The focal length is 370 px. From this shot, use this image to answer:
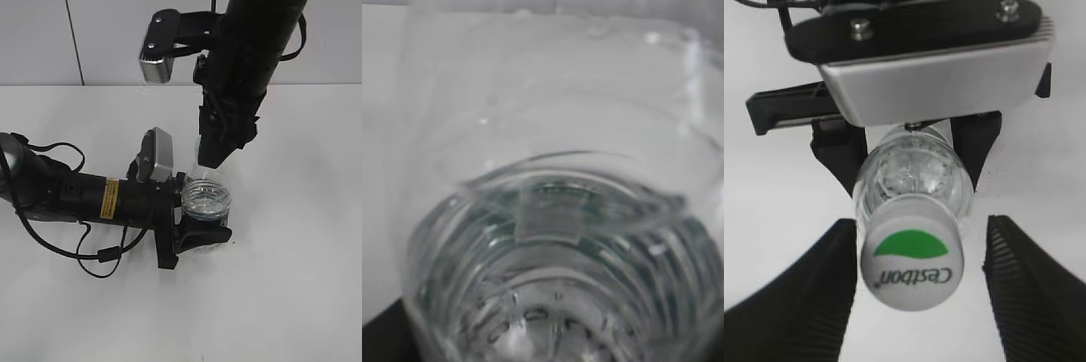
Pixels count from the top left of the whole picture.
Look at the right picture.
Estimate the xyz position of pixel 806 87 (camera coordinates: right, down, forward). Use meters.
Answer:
(-0.052, -0.050, 0.199)

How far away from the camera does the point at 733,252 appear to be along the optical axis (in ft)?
0.99

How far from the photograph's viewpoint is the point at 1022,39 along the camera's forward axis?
0.11 metres

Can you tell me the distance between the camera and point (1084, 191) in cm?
27.2

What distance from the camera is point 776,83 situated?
26.9 centimetres

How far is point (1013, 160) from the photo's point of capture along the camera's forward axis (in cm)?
27.1

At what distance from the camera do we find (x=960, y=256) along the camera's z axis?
0.364ft

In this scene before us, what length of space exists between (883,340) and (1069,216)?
0.587ft

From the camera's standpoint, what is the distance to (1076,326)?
0.06 m

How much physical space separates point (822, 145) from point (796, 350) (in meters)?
0.13

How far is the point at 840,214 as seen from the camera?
29.0 centimetres

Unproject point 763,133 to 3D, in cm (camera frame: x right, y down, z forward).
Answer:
(-7.3, -2.5, 19.7)

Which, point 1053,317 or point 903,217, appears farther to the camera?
point 903,217

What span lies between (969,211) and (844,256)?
96 mm

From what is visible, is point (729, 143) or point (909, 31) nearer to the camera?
point (909, 31)

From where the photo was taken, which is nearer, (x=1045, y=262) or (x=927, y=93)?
(x=1045, y=262)

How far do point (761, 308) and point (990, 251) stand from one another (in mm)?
66
